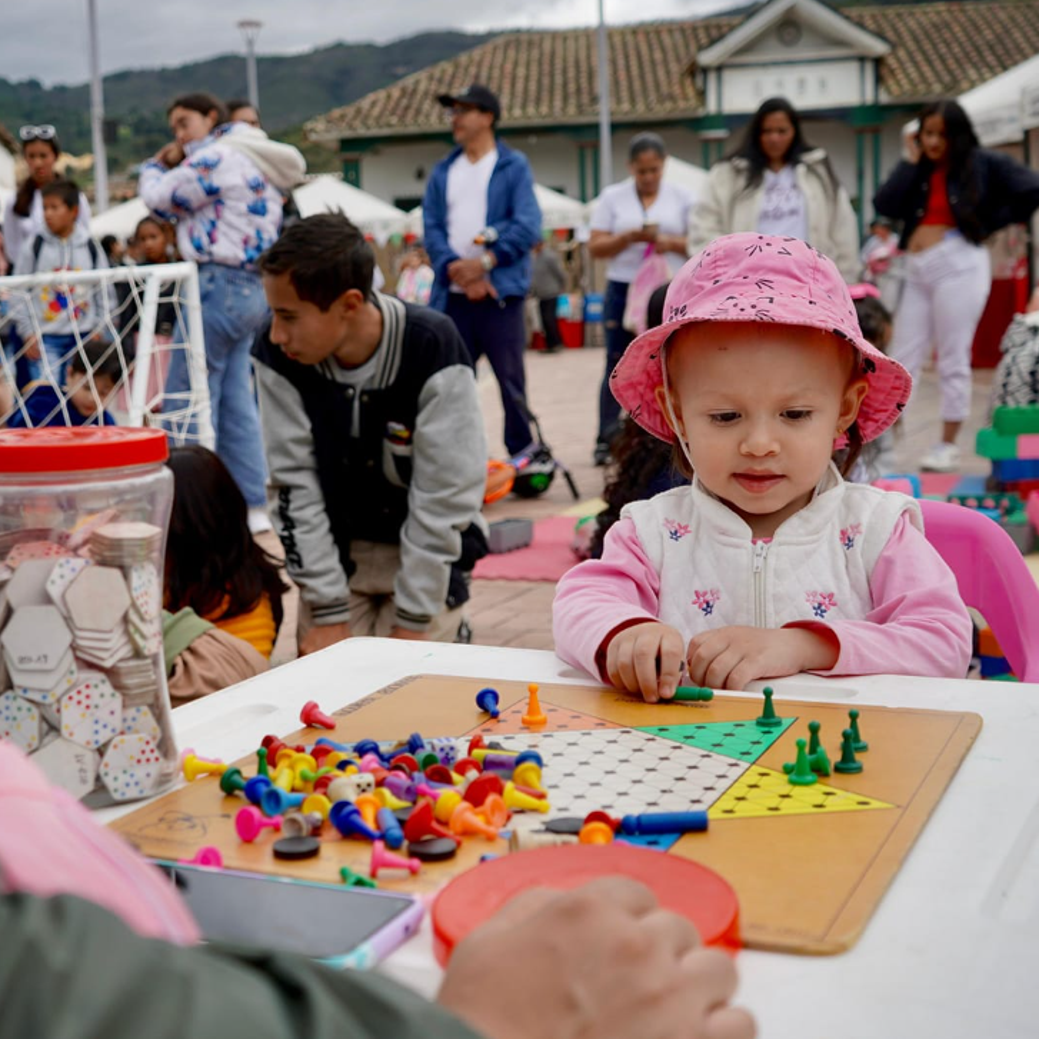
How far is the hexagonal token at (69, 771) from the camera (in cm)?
136.3
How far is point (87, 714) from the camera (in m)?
1.359
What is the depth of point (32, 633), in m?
1.315
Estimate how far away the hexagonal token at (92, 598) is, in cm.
132.0
